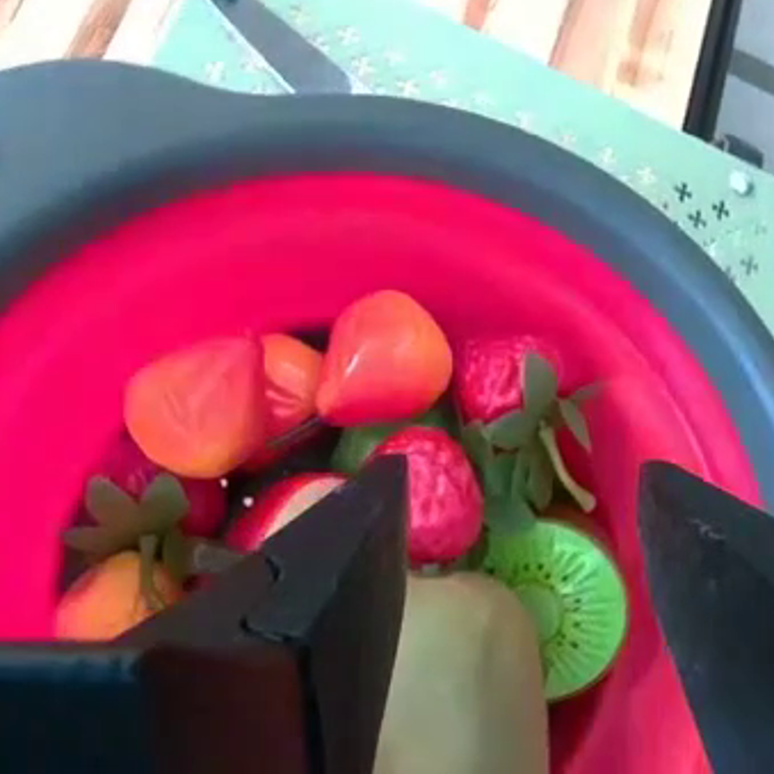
Measured horizontally, which is nearer the left border of the photo: the yellow fruit seen at (106, 606) or the red strawberry seen at (444, 498)? Answer: the yellow fruit
To make space for a caption beside the yellow fruit seen at (106, 606), away from the red strawberry seen at (444, 498), should the image be padded on the right or left edge? Answer: left
A scanner reads this picture one horizontal line at a time, beginning with the top line. Which of the red strawberry seen at (444, 498) or the orange-red fruit seen at (389, 352) does it reach first? Answer: the orange-red fruit
